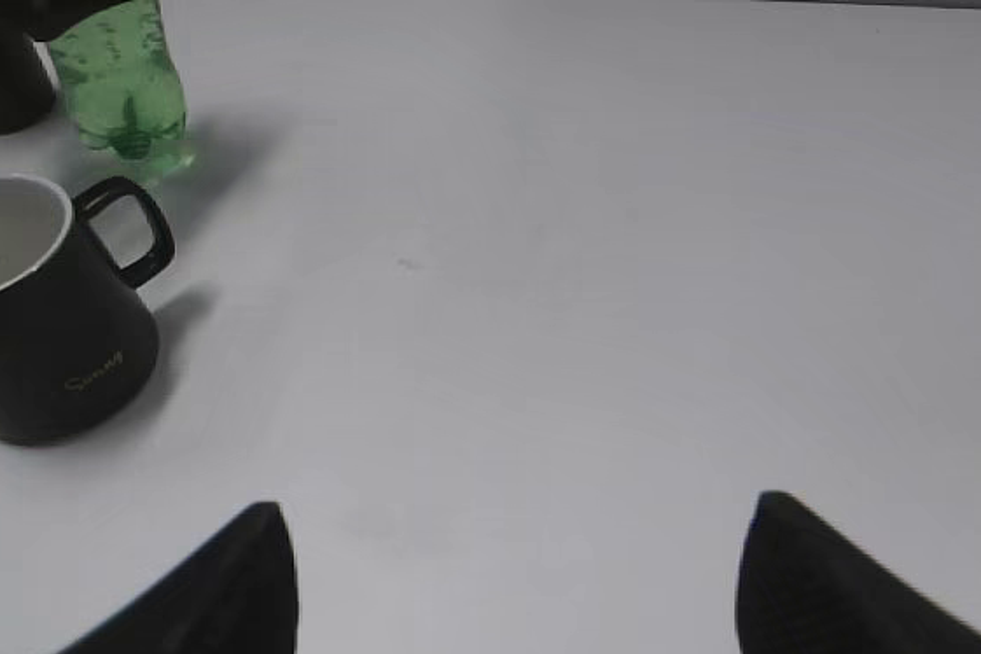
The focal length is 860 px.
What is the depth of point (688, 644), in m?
0.328
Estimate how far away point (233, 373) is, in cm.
41.7
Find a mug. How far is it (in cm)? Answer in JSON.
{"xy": [46, 315], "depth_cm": 34.4}
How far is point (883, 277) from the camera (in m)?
0.446
